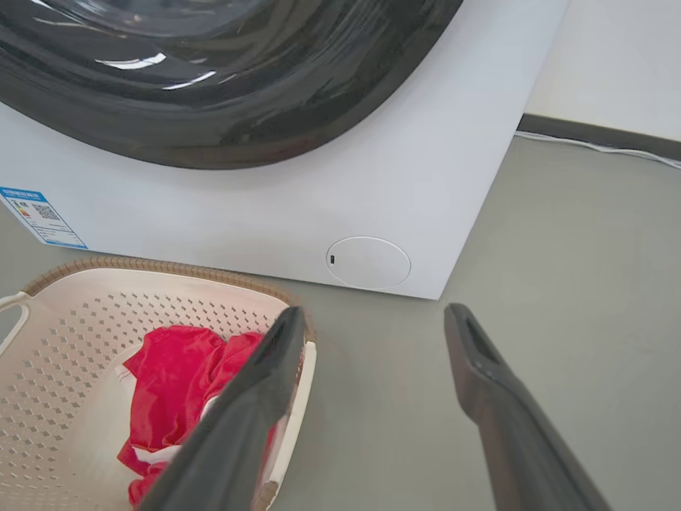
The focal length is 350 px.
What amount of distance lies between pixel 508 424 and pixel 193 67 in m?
0.361

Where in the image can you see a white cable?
(660, 159)

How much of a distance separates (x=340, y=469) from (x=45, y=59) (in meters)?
0.497

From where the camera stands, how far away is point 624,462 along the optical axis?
15.44 inches

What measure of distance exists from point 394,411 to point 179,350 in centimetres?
28.6

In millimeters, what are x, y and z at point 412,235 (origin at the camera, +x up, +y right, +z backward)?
(26, 92, -448)

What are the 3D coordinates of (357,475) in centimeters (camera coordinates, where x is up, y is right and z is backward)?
(-25.8, 2.0, -39.4)

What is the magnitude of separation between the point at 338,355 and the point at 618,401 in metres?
0.402

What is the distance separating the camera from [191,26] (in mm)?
315

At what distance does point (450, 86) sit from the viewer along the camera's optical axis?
304mm

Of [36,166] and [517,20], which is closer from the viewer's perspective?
[517,20]

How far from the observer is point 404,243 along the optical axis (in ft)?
1.519

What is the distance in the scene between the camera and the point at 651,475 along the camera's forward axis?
0.380 metres

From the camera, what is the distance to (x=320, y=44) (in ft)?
0.952

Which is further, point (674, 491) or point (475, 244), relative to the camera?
point (475, 244)

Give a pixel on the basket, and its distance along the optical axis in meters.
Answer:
(57,313), 0.404 meters

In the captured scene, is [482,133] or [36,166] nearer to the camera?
[482,133]

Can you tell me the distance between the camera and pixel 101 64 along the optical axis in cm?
32.9

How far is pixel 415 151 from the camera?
356mm
